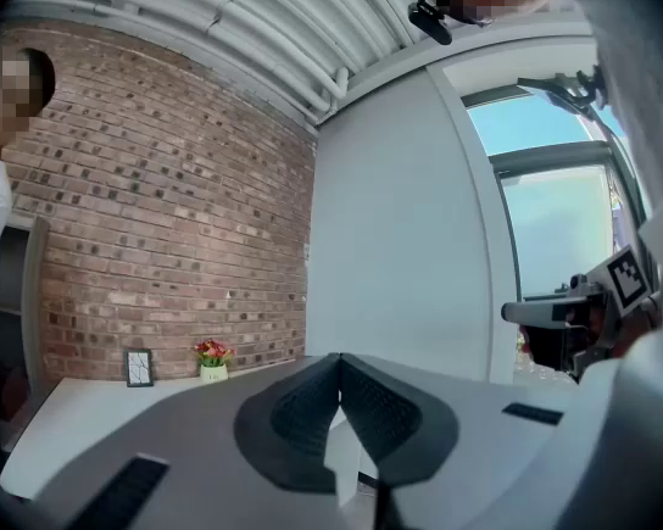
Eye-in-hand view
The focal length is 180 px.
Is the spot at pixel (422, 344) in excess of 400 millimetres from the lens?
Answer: Yep.
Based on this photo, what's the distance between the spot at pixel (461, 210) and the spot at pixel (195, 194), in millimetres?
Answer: About 1272 millimetres.
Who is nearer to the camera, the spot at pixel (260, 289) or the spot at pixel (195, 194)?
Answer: The spot at pixel (195, 194).
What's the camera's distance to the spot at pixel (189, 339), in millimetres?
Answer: About 702 millimetres.
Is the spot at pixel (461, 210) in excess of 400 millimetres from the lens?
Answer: Yep.
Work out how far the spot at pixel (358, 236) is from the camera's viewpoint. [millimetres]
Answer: About 1063 millimetres.
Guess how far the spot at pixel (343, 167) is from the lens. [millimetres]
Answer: About 1240 millimetres.
